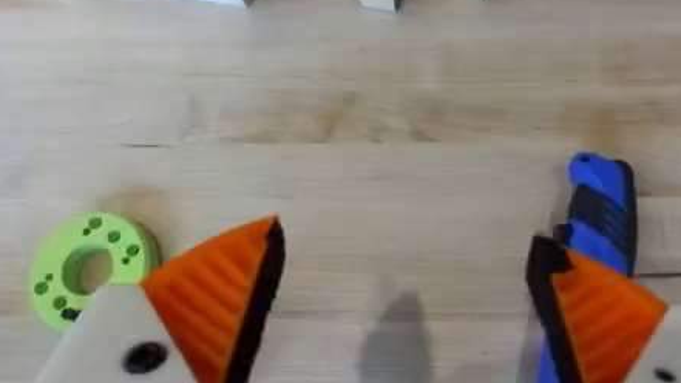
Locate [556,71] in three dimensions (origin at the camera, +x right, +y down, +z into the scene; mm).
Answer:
(171, -95, 435)

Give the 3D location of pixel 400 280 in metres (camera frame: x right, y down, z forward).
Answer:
(0.043, 0.064, 0.401)

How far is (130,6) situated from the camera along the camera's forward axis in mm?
526

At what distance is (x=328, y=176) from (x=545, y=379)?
213 mm

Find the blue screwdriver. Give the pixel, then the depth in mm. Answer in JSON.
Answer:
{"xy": [596, 210], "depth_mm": 357}

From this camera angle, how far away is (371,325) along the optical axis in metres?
0.39

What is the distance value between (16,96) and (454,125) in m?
0.37

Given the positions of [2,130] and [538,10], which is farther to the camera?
[2,130]

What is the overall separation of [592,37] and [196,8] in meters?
0.34

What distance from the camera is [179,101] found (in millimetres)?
483

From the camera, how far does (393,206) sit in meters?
0.42

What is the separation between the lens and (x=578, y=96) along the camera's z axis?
425mm

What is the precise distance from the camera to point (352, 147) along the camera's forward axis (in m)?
0.44

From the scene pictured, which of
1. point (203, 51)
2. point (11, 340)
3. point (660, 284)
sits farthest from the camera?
point (203, 51)

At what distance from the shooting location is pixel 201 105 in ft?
1.57

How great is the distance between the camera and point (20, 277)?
0.45 m

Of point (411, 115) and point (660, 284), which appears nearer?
point (660, 284)

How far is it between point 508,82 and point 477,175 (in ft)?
0.27
